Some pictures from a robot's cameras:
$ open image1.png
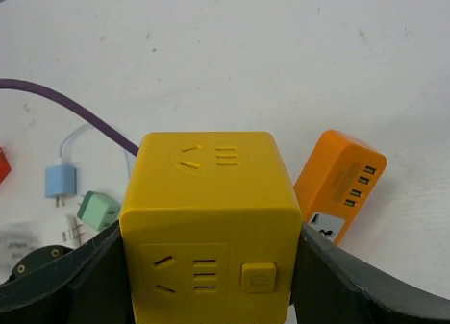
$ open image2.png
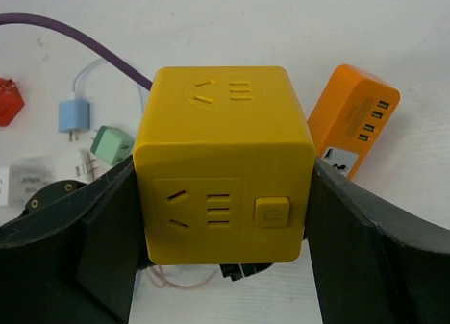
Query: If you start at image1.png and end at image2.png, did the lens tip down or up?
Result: down
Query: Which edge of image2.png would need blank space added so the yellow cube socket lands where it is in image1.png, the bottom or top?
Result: top
